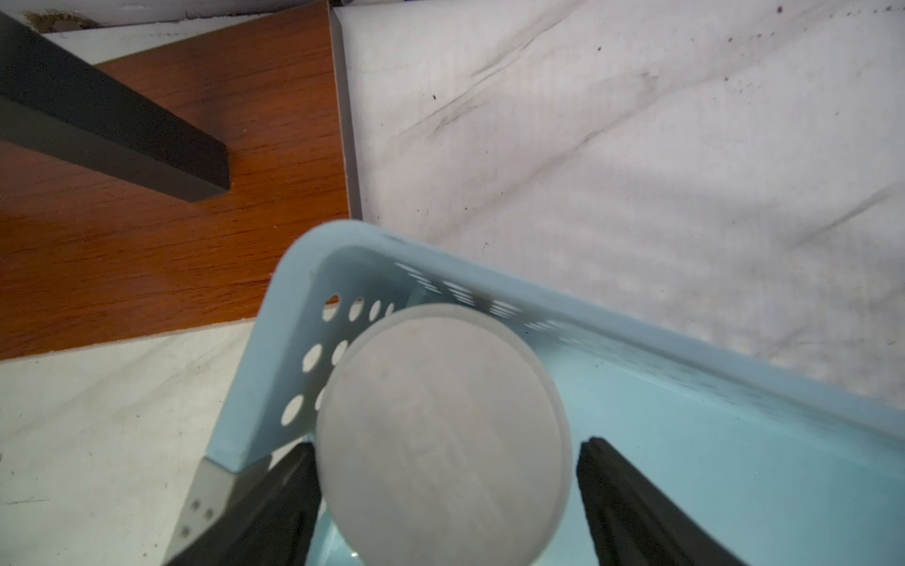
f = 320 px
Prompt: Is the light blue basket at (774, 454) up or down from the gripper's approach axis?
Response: Down.

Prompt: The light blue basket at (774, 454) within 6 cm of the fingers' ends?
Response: No.

